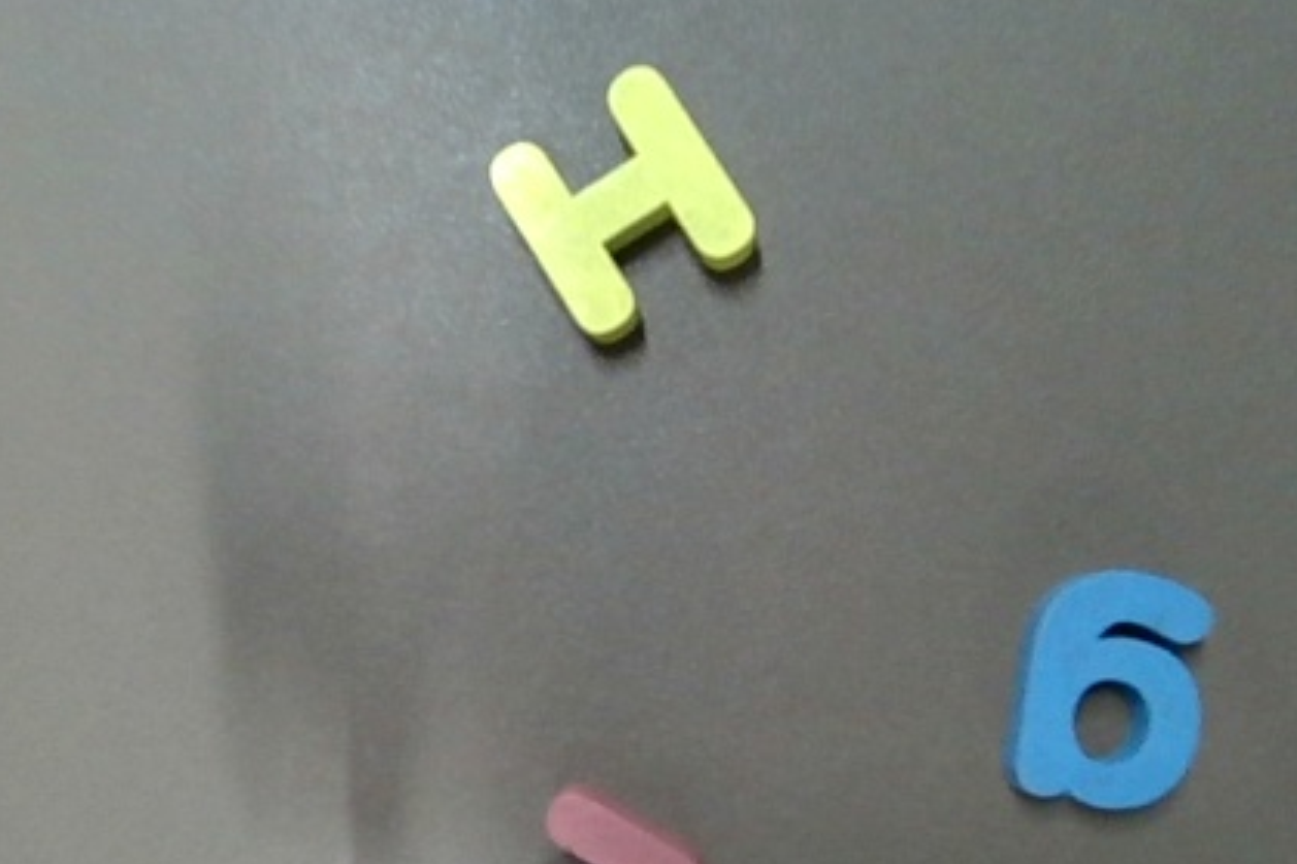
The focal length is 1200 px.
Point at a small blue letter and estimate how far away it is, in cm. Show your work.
Position in the image: (1106, 627)
Edge pixels: (1095, 805), (1128, 572)
Apparent span = sqrt((1128 - 1095)^2 + (805 - 572)^2) = 235 px
Real span: about 3.2 cm
Distance from the camera = focal length * real span / apparent span = 1200 * 3.2 / 235 = 16.3 cm
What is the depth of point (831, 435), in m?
0.178
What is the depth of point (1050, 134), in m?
0.175
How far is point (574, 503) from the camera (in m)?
0.182
